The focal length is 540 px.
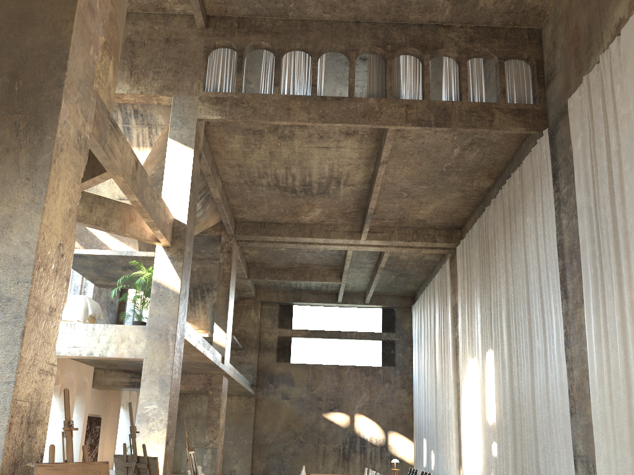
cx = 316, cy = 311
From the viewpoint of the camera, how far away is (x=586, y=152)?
10.3 m

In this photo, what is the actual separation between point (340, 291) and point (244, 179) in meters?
10.8

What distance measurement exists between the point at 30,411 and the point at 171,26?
451 inches

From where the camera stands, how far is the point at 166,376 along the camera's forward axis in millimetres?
10966

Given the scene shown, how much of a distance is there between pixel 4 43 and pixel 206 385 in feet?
46.8

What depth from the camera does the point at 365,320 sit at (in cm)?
5720

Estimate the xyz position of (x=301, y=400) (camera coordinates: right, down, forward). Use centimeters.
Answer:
(-77, 452, 2748)

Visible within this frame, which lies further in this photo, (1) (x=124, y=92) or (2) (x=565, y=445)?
(1) (x=124, y=92)

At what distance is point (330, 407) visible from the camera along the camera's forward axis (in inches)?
1079

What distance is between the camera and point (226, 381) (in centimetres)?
1891

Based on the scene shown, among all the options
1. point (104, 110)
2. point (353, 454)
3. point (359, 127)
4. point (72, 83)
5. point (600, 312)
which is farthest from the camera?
point (353, 454)

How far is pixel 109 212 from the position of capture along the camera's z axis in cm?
1083

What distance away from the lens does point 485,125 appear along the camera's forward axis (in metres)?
12.4

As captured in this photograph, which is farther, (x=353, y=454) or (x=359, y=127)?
(x=353, y=454)

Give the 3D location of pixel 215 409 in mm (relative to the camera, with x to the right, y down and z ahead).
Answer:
(-3368, 3269, 17992)

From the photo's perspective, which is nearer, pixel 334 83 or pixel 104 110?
pixel 104 110

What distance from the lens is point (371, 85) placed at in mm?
12994

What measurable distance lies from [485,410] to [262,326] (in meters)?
15.1

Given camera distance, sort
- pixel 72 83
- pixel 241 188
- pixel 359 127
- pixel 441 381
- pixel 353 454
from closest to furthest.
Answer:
pixel 72 83 → pixel 359 127 → pixel 241 188 → pixel 441 381 → pixel 353 454

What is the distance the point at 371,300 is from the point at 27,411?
24698 millimetres

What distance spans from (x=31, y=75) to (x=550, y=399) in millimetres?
10685

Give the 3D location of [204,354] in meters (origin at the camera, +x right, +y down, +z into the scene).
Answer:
(-2.93, 1.12, 14.12)

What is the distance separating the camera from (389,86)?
12.6 meters
